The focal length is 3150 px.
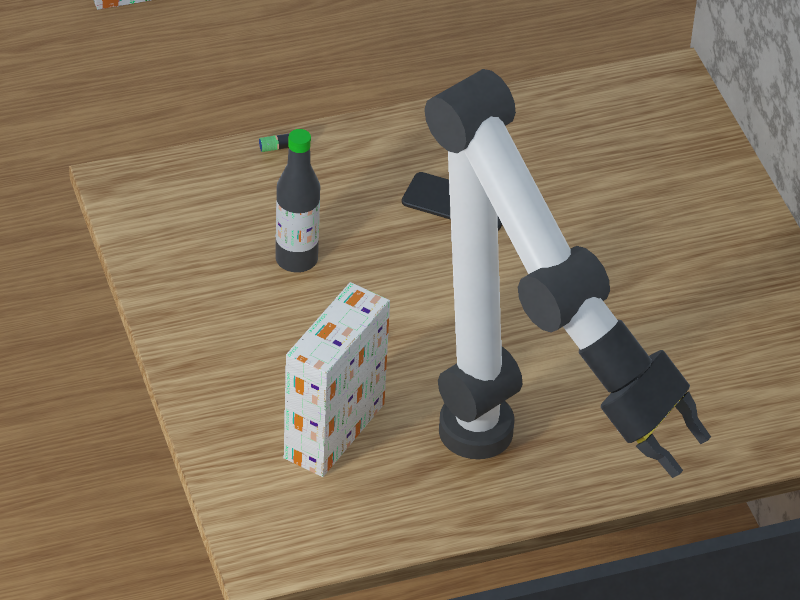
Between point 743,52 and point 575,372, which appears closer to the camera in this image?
point 575,372

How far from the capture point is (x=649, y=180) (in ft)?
14.999

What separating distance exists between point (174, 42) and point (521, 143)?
122.6 centimetres

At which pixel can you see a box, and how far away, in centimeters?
(336,379), 404.2 centimeters

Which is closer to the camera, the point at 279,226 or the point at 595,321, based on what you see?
the point at 595,321

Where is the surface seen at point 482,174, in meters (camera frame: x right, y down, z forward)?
(0.100, -0.152, 3.823)

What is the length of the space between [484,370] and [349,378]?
175mm

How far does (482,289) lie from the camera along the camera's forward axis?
400.2 centimetres

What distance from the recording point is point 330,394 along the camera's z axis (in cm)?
404.5

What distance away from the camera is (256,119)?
5534 mm

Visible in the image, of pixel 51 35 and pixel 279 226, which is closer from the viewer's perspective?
pixel 279 226

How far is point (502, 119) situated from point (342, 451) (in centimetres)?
56.9

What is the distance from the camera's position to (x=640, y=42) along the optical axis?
18.769ft

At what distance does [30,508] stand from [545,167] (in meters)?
0.987

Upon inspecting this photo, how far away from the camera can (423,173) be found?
179.15 inches

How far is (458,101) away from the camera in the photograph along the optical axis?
12.504 feet

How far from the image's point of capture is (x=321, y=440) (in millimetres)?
4097

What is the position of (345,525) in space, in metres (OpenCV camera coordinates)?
(-0.071, 0.293, 4.090)
